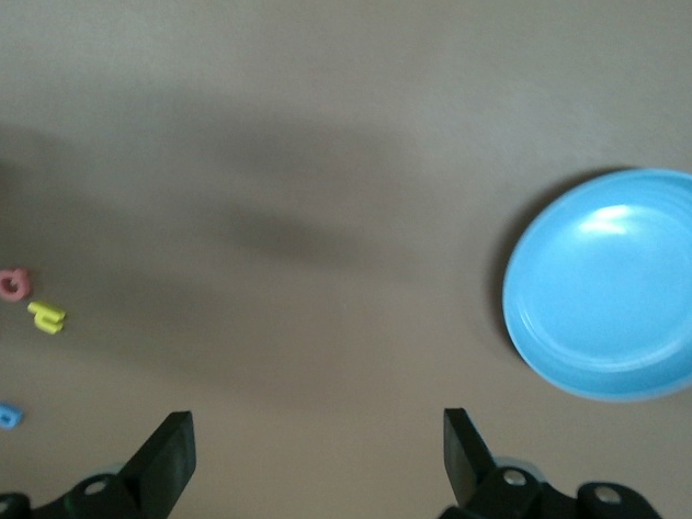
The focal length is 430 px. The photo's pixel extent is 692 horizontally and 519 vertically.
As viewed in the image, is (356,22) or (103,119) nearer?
(356,22)

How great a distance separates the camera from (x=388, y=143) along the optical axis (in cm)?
35.4

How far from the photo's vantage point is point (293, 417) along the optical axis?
0.439 metres

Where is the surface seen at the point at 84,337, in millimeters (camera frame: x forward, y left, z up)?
(442, 274, -82)

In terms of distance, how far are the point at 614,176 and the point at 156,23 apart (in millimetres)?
384

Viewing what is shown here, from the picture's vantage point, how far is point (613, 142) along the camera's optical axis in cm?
33.4

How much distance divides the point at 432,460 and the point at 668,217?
31.1 cm

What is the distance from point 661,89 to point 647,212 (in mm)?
94

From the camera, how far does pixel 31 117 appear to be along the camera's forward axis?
38.4 centimetres

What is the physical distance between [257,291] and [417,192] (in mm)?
175

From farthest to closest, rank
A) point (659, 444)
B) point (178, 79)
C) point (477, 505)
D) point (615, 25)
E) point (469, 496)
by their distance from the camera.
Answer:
point (659, 444) > point (178, 79) > point (615, 25) > point (469, 496) > point (477, 505)

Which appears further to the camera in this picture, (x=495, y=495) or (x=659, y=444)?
(x=659, y=444)

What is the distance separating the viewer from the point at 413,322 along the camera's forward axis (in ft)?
1.296

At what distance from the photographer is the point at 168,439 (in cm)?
12.7

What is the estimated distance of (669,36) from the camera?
0.310m

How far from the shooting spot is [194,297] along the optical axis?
0.414m

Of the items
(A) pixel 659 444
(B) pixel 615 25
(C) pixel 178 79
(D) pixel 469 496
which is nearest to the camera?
(D) pixel 469 496

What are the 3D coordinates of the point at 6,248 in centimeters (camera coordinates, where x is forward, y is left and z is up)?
(42.4, 34.2, 1.1)

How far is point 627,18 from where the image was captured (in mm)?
309

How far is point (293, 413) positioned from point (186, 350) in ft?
0.415

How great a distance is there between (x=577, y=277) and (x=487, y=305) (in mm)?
79

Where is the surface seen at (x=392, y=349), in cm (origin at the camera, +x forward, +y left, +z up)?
(40.5, -4.4, -8.6)
